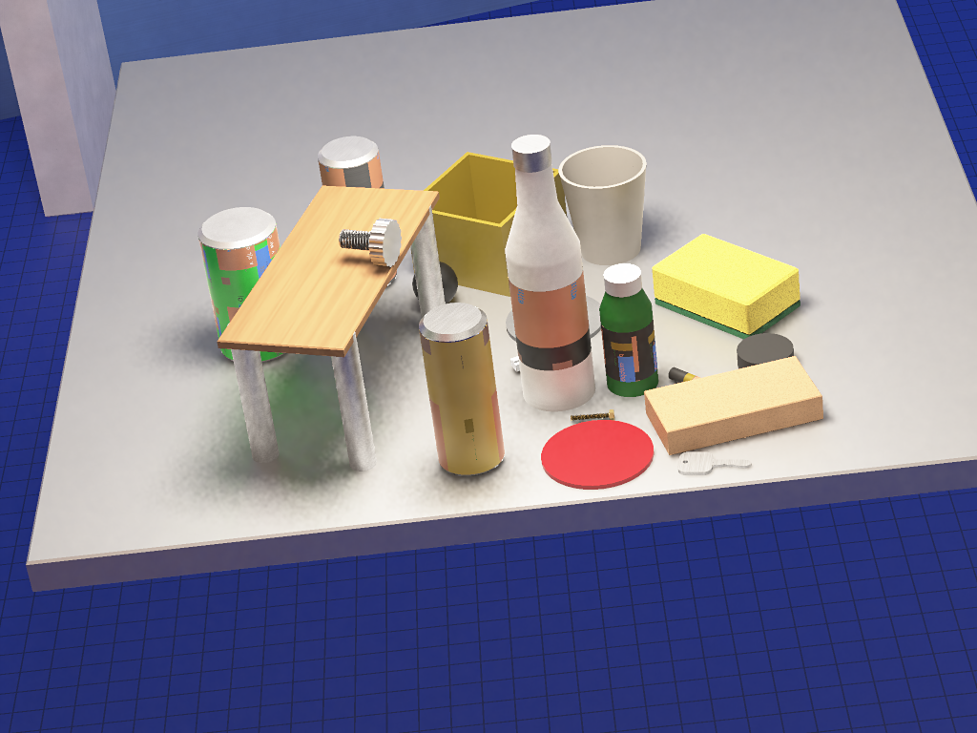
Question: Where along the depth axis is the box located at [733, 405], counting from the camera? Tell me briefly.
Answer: Roughly 2.03 m from the viewpoint.

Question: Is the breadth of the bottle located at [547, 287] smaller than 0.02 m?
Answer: no

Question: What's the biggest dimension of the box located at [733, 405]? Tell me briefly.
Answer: I make the box located at [733, 405] about 0.13 m.

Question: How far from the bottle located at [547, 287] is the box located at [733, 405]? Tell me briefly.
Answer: Estimated: 0.17 m.

